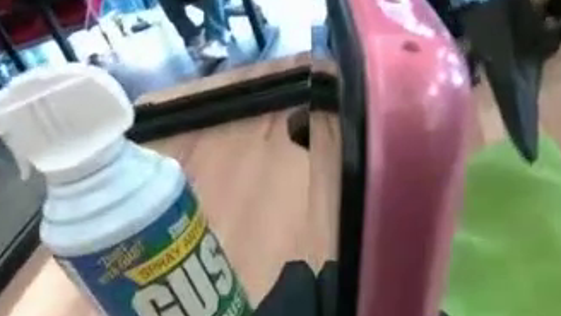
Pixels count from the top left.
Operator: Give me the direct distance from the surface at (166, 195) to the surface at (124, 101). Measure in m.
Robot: Around 0.041 meters.
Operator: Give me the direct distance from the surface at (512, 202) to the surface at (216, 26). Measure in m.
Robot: Around 3.629 meters.
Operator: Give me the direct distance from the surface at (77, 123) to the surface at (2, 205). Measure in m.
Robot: Around 3.188 meters.
